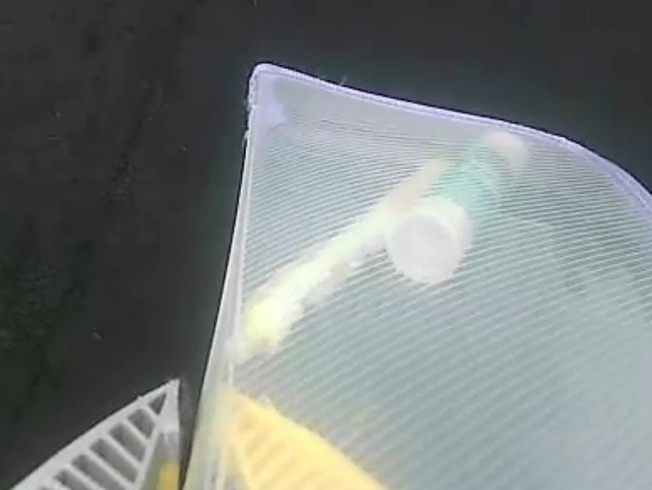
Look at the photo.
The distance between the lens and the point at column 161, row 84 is 27 centimetres.
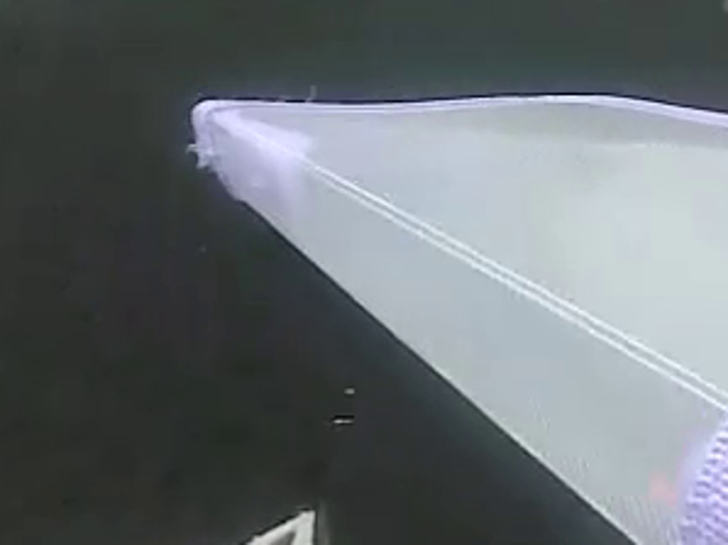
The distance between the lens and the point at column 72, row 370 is 29 centimetres.
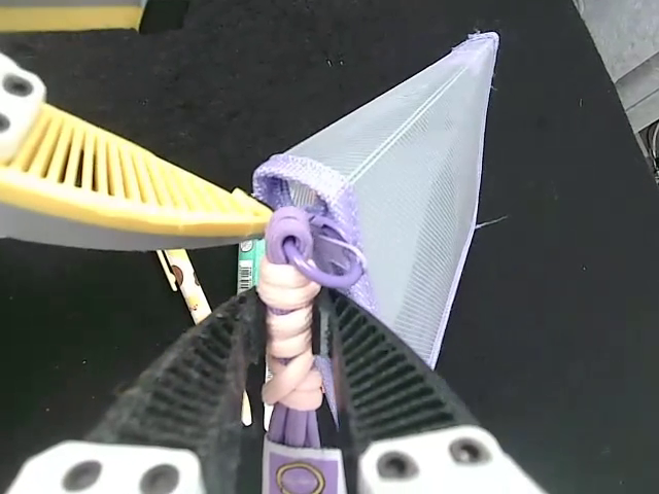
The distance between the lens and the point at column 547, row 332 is 34 centimetres.
